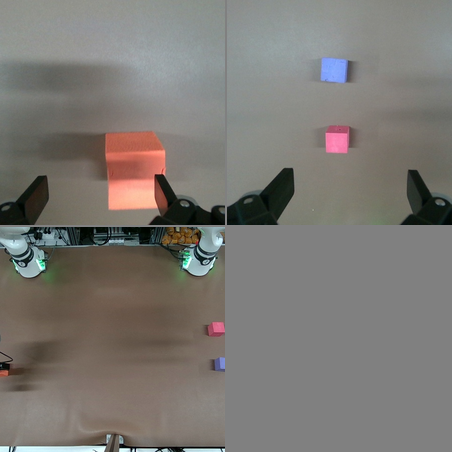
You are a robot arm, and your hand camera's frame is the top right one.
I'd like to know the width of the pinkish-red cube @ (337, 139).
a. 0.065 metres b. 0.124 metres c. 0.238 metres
a

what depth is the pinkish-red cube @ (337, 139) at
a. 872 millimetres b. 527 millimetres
b

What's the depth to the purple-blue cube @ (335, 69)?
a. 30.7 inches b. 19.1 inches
b

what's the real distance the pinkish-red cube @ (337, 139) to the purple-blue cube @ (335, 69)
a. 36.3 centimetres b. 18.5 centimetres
b

